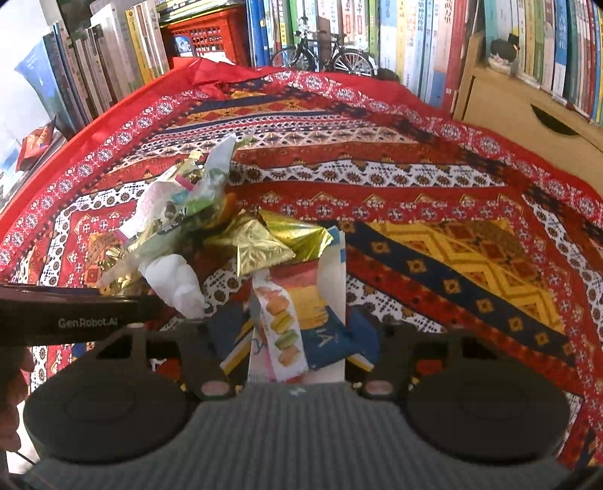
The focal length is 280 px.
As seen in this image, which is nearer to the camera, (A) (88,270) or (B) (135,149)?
(A) (88,270)

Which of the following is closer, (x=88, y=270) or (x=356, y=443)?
(x=356, y=443)

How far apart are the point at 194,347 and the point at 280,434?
0.041m

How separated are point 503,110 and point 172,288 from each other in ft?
1.304

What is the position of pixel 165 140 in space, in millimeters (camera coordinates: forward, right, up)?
(339, -183, 138)

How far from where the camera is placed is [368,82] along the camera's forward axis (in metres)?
0.353

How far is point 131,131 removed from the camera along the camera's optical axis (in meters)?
0.356

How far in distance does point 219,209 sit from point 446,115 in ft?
1.038

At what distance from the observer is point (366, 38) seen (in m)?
0.333

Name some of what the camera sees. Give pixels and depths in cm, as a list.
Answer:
- patterned cloth [433, 196]: 24.1 cm

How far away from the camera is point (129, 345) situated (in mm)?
71

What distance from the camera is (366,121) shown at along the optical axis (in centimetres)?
32.1

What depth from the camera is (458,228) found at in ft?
0.714

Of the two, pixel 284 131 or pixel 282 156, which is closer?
pixel 282 156

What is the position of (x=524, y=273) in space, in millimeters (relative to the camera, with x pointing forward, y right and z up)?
(183, 194, -28)

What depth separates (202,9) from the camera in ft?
1.180

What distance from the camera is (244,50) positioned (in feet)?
1.393

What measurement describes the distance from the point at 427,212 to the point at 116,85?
60.6cm
